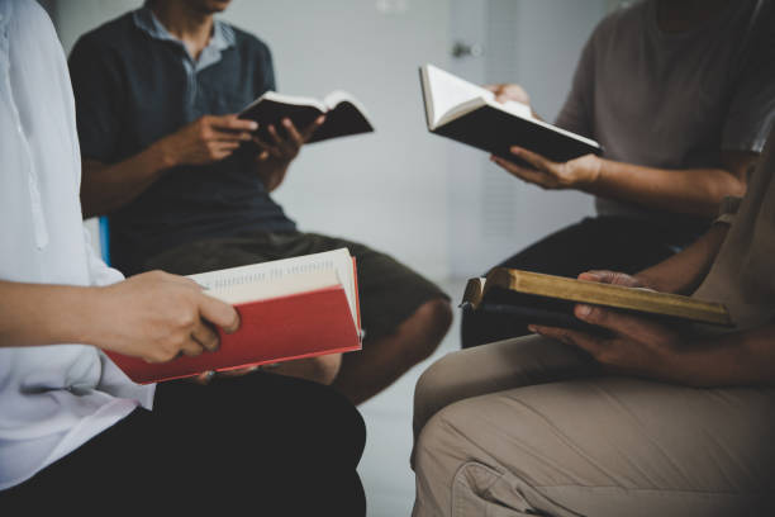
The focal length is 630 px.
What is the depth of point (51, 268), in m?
0.542
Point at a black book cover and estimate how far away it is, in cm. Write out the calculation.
Pixel: (307, 117)
Endpoints: (239, 115), (370, 124)
Size in pixels = √((370 − 239)² + (124 − 115)²) = 131 px
Real size ≈ 20.0 cm
Depth = focal length × real size ÷ size in pixels = 630 × 20.0 ÷ 131 = 96.2 cm
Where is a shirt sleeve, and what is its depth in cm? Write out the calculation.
Pixel: (96, 99)
Endpoints: (90, 38), (103, 161)
Size in pixels = √((103 − 90)² + (161 − 38)²) = 124 px
Real size ≈ 18.5 cm
Depth = focal length × real size ÷ size in pixels = 630 × 18.5 ÷ 124 = 94.0 cm
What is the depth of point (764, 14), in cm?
82.6
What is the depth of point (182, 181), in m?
1.003
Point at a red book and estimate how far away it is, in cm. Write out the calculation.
Pixel: (272, 317)
Endpoints: (123, 370), (356, 284)
Size in pixels = √((356 − 123)² + (370 − 284)²) = 248 px
Real size ≈ 20.5 cm
Depth = focal length × real size ÷ size in pixels = 630 × 20.5 ÷ 248 = 52.1 cm
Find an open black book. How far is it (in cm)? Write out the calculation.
Pixel: (493, 121)
Endpoints: (423, 94), (599, 153)
Size in pixels = √((599 − 423)² + (153 − 94)²) = 186 px
Real size ≈ 23.9 cm
Depth = focal length × real size ÷ size in pixels = 630 × 23.9 ÷ 186 = 81.0 cm
